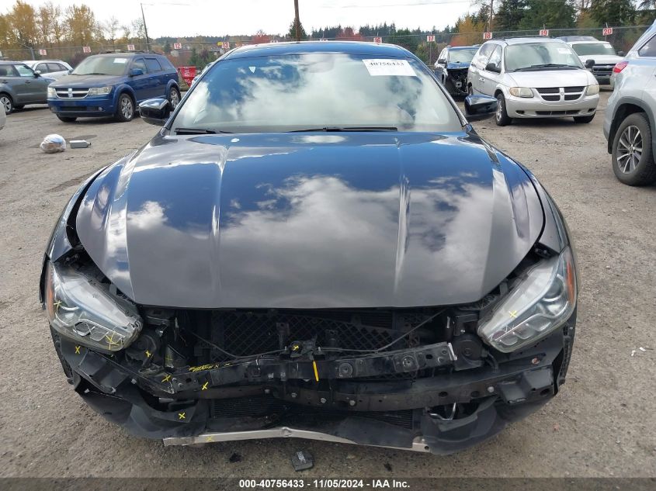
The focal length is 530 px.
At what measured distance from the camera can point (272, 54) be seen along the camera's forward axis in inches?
140

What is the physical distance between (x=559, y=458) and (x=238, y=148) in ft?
6.59

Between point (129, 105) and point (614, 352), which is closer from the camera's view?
point (614, 352)

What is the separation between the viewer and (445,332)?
189 cm

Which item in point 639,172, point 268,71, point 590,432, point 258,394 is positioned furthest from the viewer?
point 639,172

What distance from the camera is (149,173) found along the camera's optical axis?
241 centimetres

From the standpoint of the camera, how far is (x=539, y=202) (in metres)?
2.25

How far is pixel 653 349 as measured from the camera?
9.51 ft

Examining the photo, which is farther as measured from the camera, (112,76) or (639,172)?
(112,76)

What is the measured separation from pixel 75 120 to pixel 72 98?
1573 mm

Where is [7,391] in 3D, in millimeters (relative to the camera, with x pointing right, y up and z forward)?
(-1639, -746, 2689)

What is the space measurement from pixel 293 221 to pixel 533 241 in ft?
3.01

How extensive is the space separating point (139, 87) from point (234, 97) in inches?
453

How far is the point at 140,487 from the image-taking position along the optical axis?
6.79 ft

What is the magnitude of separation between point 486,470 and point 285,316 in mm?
1046

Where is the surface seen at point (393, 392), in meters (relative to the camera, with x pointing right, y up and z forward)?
(0.23, -0.52, 1.85)

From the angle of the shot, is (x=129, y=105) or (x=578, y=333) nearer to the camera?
(x=578, y=333)

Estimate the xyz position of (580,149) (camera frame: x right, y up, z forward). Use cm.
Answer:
(392, 149, 816)

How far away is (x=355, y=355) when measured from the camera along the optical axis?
1865 mm

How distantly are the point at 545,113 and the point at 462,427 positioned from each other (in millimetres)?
9286

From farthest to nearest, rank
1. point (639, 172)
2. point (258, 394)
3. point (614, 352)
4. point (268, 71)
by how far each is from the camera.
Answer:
point (639, 172)
point (268, 71)
point (614, 352)
point (258, 394)

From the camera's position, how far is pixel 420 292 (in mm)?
1799

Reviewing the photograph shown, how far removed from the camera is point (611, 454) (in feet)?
7.13
